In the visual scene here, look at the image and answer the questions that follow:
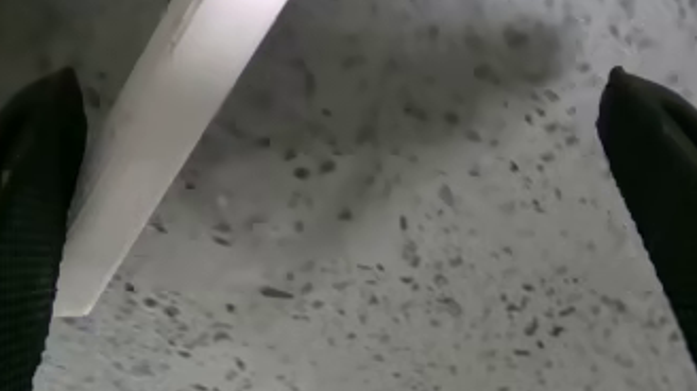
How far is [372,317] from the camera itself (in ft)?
0.555

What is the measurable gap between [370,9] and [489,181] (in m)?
0.048

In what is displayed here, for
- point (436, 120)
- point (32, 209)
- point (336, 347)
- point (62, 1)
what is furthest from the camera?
point (336, 347)

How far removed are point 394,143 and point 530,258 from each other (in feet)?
0.154

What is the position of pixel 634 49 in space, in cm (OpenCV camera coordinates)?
(5.7, -3.0, 14.1)

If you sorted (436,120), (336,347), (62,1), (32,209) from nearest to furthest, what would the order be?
(32,209) → (62,1) → (436,120) → (336,347)

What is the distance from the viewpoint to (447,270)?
16.5 centimetres

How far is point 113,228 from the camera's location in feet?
0.360

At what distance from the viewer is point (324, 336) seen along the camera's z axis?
170mm

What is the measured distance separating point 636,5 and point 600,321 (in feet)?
0.271

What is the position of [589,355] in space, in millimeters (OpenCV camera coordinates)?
(62, 41, 188)

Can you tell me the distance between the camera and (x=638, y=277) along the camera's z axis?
0.575 feet

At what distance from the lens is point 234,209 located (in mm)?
147

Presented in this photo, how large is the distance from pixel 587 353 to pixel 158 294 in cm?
11.0

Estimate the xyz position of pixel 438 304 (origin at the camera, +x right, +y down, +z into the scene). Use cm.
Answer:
(2.1, 2.6, 17.0)

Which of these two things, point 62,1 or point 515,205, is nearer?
point 62,1

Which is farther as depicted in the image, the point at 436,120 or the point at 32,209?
the point at 436,120

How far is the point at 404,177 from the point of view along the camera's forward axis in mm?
149

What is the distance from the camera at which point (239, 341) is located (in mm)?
167

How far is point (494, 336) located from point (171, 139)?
10.9 cm

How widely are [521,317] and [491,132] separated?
0.177 ft

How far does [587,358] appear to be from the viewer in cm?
18.8

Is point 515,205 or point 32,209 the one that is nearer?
point 32,209
